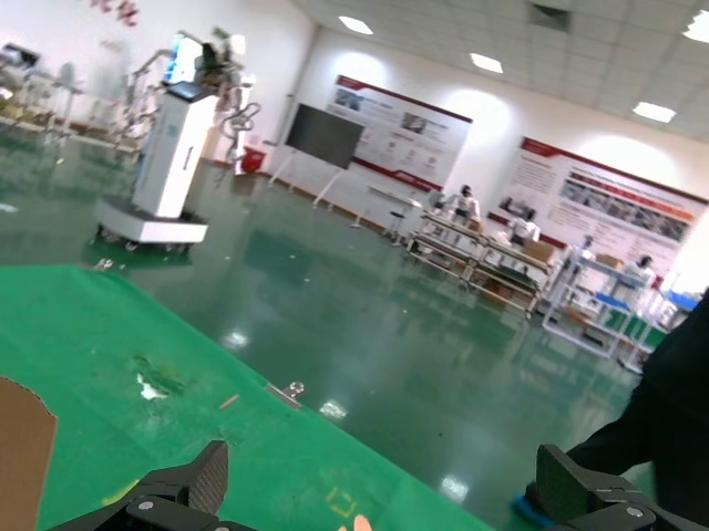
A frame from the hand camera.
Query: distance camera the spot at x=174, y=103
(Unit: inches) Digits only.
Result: 119.2
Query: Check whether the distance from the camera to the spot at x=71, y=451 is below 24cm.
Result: no
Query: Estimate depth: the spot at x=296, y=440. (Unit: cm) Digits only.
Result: 68.3
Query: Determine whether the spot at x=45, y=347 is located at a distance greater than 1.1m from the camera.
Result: no
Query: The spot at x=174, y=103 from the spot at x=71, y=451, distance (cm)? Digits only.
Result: 303.6
